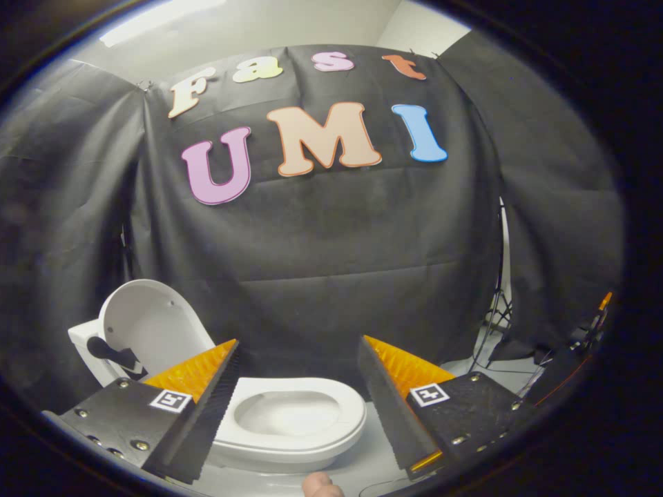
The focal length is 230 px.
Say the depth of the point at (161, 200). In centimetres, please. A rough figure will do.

74 cm

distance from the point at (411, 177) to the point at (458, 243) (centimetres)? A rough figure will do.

32 cm

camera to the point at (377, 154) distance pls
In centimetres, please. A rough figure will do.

73 cm

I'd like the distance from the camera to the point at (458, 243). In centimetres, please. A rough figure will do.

74 cm

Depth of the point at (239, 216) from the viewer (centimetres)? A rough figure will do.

76 cm

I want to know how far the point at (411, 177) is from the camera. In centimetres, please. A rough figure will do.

73 cm

